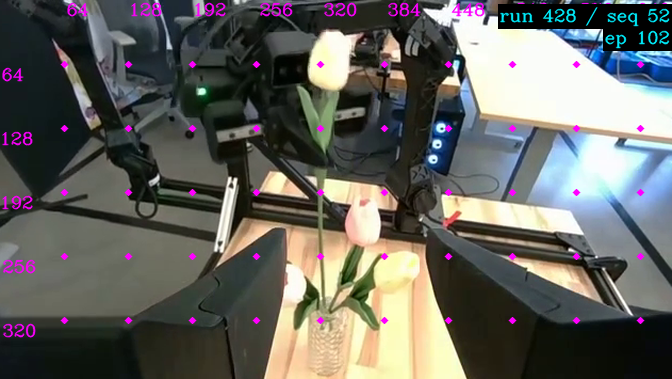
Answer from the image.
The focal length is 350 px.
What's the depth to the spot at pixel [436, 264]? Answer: About 0.3 feet
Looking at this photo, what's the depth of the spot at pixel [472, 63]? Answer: About 6.0 feet
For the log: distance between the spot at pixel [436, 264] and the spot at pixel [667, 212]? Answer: About 9.8 feet
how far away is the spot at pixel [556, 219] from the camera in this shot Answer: About 2.6 feet
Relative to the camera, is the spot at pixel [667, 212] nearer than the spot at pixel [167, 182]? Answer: No
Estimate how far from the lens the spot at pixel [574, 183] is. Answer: About 8.1 feet
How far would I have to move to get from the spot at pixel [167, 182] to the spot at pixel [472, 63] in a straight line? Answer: About 5.4 feet
